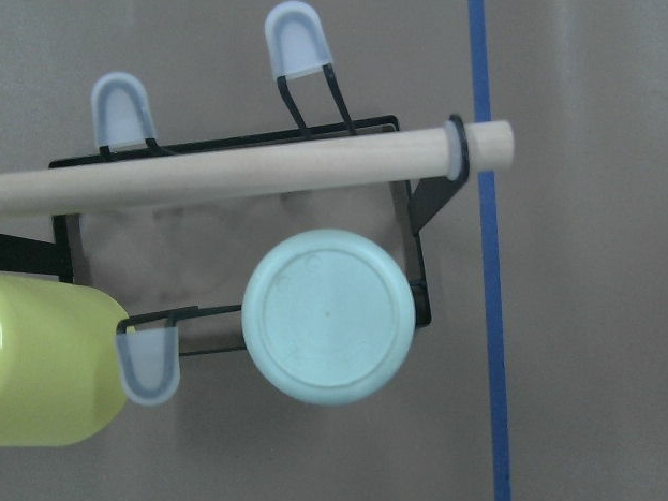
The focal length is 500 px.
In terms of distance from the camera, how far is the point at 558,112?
1.015ft

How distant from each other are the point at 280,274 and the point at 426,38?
0.245 m

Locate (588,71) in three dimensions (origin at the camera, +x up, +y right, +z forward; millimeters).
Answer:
(111, 158, 310)

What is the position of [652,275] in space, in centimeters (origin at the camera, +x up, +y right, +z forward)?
(-1.5, 19.1, 29.9)

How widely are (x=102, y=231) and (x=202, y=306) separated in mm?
83

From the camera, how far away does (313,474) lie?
0.303m

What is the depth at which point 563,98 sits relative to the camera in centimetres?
31.0

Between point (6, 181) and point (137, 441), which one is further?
point (137, 441)

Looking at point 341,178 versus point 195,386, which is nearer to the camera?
point 341,178

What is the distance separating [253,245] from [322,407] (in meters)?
0.109

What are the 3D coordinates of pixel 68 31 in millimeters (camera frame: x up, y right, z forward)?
(149, -181, 336)

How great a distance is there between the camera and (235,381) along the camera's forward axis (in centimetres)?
31.0

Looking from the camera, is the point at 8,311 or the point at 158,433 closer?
the point at 8,311

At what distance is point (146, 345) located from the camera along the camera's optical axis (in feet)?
0.564

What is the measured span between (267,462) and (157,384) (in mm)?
161

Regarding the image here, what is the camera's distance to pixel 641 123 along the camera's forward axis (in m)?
0.305

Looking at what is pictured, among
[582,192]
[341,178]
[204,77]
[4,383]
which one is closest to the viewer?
[341,178]

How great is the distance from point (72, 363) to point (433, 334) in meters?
0.197

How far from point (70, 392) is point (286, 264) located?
11.9 centimetres

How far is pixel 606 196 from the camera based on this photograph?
30.4 centimetres

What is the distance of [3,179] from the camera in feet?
0.502

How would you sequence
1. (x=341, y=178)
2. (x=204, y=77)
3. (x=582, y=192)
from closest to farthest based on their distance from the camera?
(x=341, y=178)
(x=582, y=192)
(x=204, y=77)

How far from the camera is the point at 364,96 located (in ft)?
1.045
